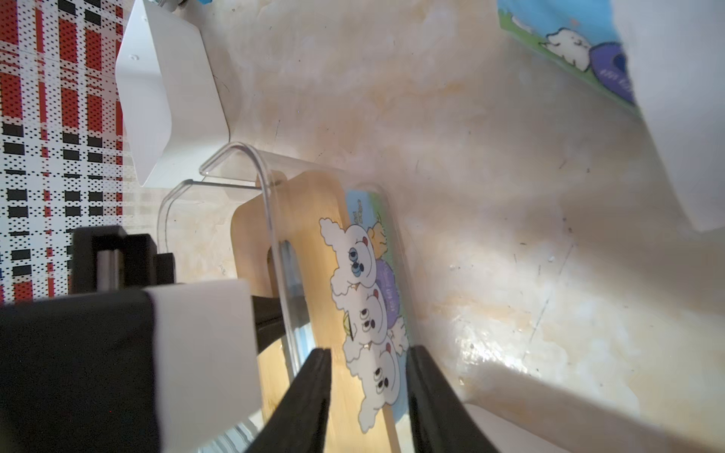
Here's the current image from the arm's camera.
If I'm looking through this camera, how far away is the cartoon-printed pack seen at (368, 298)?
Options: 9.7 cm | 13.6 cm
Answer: 13.6 cm
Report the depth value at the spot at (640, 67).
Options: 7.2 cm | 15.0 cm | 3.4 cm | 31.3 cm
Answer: 7.2 cm
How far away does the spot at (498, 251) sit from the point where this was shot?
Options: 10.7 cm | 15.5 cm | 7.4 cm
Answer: 15.5 cm
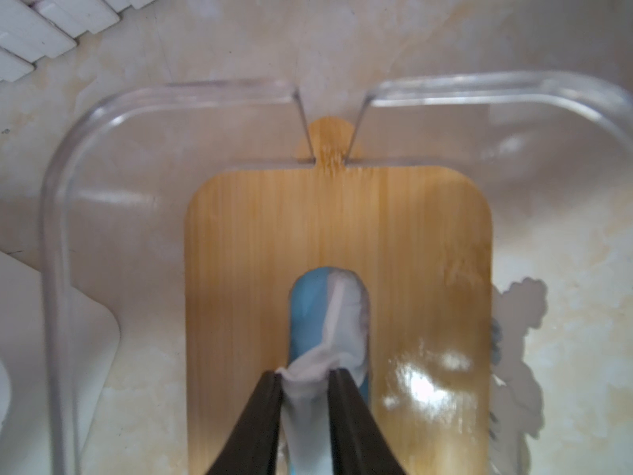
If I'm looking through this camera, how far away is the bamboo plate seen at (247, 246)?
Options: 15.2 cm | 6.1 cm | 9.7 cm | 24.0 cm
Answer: 9.7 cm
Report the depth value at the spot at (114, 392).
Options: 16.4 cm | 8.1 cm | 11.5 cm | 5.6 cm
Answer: 16.4 cm
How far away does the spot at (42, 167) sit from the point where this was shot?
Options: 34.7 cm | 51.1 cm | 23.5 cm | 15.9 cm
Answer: 15.9 cm
